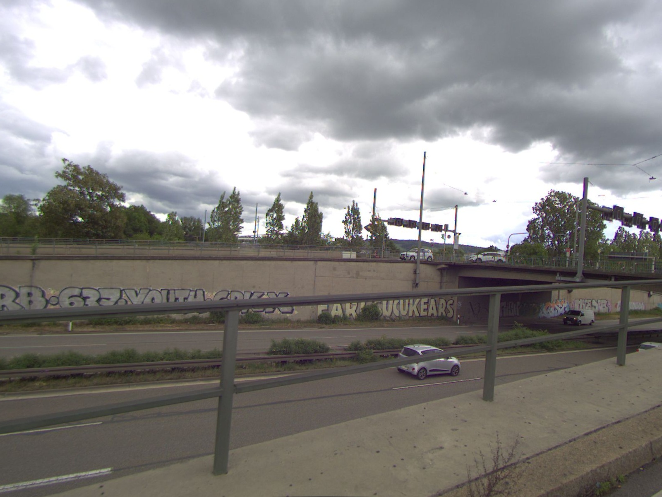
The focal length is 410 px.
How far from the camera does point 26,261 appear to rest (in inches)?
1063

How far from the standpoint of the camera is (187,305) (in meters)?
32.6

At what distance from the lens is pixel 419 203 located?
1794 inches

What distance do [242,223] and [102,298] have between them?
18.8 metres

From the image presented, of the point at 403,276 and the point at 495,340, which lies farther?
the point at 403,276

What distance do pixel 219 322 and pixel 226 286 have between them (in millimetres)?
3455

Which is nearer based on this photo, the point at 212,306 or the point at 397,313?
the point at 212,306

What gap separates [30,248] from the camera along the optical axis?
91.2 feet

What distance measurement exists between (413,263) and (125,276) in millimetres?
29152

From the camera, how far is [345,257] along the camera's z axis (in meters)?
40.9

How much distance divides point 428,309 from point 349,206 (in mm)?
17172

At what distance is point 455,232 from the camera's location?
7531 cm

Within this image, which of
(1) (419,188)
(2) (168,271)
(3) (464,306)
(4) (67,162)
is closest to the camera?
(2) (168,271)

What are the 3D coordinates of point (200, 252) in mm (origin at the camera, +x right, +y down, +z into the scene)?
(-10721, 268, 33239)

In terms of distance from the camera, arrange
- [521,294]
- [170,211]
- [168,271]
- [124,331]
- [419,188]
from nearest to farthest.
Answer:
[124,331], [168,271], [170,211], [419,188], [521,294]

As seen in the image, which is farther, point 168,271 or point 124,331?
point 168,271

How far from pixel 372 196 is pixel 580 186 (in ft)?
106

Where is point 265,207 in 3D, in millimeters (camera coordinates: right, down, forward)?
(-7729, -4651, 48237)

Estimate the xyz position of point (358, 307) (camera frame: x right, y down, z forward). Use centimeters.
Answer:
(283, 581, 4180)

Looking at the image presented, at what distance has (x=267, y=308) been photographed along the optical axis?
36208mm

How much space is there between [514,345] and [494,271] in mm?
15646

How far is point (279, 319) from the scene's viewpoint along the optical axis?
35584 mm

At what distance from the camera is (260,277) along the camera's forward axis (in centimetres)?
3589
